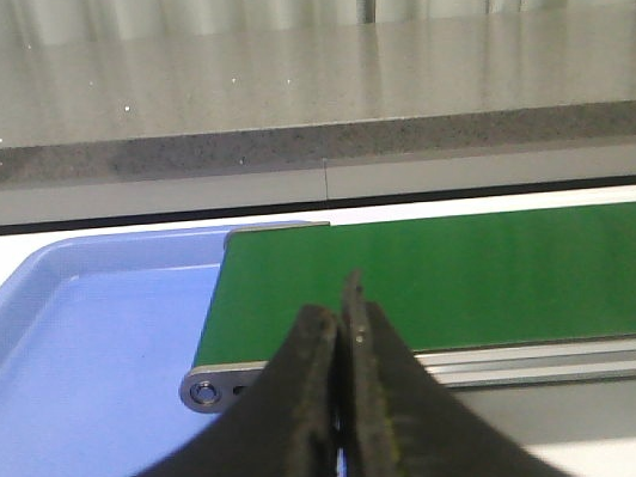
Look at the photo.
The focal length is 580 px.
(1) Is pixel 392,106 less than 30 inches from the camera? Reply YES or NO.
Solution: YES
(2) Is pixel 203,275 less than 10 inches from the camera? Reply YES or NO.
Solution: NO
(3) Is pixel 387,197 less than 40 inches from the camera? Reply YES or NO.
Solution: YES
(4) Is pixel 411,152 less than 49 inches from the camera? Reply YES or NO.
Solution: YES
